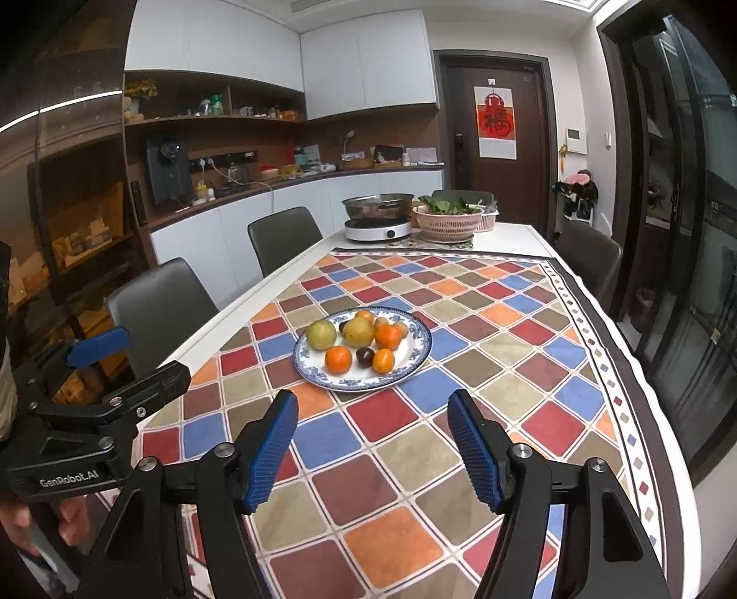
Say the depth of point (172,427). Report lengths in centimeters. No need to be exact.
about 32 centimeters
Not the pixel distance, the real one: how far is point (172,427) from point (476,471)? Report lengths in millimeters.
about 418 millimeters
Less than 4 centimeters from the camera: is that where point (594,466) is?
no
